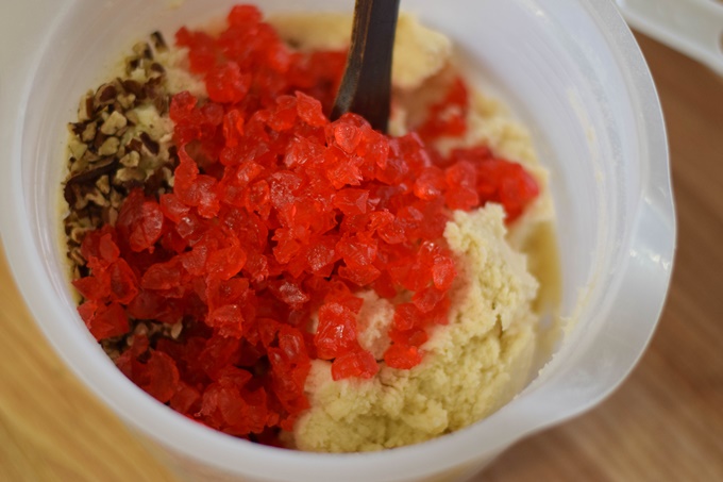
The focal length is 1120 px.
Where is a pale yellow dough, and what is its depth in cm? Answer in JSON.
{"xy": [477, 292], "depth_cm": 37.5}
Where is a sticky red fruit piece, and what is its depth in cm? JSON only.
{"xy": [335, 331], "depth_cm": 36.1}
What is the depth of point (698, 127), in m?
0.48
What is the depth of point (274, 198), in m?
0.37
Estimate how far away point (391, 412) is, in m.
0.37
